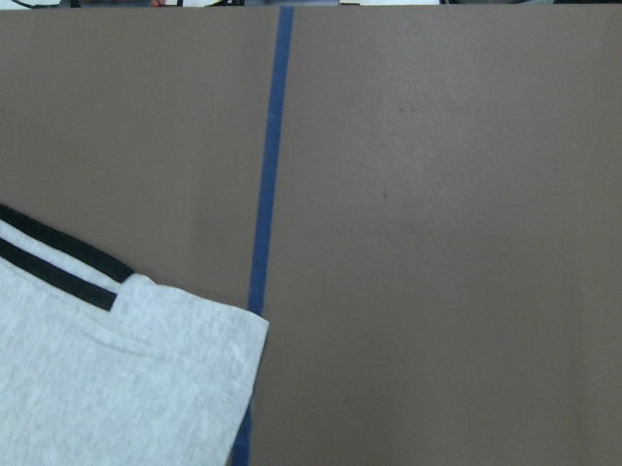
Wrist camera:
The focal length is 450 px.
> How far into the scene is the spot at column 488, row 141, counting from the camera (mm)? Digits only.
287
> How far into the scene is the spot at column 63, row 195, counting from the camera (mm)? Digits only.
306
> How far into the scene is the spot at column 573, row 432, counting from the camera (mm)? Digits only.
245
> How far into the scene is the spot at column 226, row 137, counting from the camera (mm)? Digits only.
305
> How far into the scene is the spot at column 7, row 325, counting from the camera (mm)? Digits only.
285
